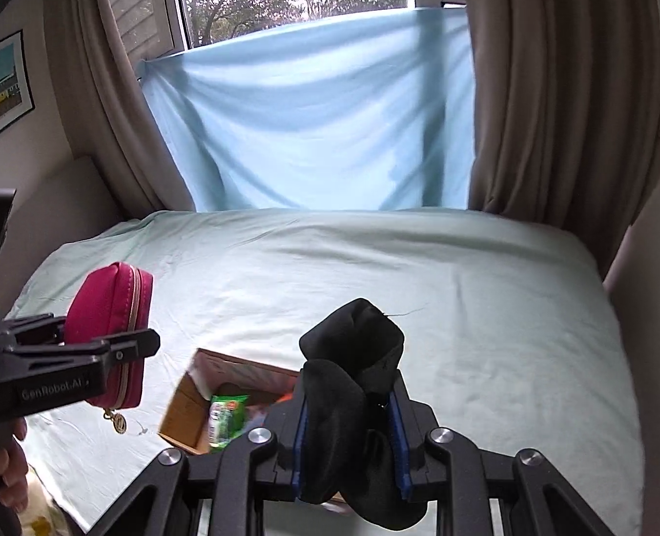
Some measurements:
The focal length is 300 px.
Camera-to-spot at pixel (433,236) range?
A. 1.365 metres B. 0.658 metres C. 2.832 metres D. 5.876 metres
B. 0.658 metres
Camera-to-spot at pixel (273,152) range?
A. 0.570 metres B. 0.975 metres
B. 0.975 metres
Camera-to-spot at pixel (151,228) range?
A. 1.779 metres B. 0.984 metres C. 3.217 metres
B. 0.984 metres
